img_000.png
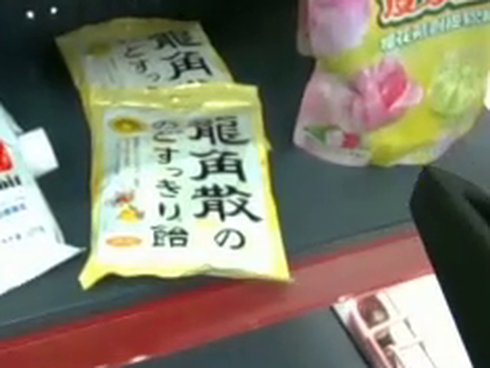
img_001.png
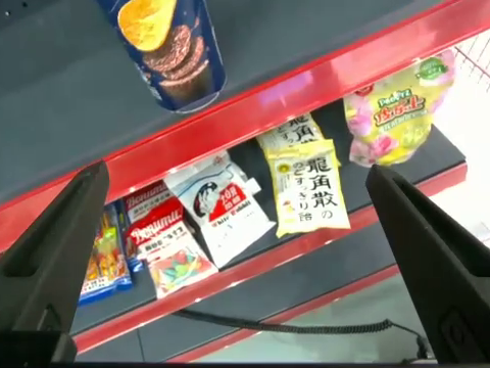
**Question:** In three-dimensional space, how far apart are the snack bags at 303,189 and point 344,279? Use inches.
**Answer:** 17.1 inches

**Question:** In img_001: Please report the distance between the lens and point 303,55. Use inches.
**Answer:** 11.0 inches

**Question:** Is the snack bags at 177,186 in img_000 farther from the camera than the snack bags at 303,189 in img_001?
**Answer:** no

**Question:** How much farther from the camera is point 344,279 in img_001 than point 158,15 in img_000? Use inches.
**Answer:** 12.7 inches

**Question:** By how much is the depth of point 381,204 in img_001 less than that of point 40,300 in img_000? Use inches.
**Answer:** 11.1 inches

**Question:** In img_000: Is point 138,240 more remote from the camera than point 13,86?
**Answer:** no

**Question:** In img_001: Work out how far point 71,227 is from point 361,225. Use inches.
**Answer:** 25.0 inches

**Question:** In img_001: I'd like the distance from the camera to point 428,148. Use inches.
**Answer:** 26.6 inches

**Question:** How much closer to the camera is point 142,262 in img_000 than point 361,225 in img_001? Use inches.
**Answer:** 9.7 inches

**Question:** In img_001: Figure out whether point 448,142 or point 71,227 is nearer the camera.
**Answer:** point 71,227

